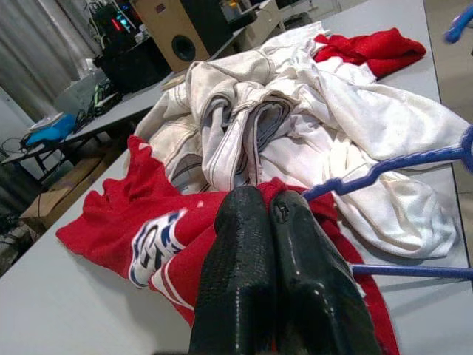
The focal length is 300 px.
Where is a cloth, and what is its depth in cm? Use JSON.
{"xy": [386, 51], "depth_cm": 45.0}
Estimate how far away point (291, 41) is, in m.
0.728
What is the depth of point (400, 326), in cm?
19.5
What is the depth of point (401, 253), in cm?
22.2
